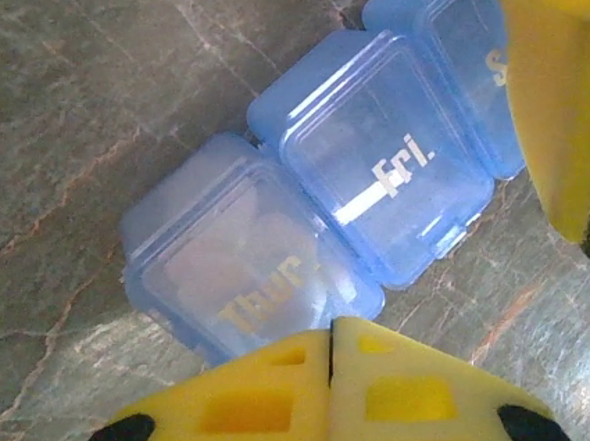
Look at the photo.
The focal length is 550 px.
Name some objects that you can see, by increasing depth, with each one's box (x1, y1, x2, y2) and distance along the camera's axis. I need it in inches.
blue plastic pill organizer: [121, 135, 385, 363], 3.2 in
blue plastic pill organizer: [248, 31, 493, 288], 3.3 in

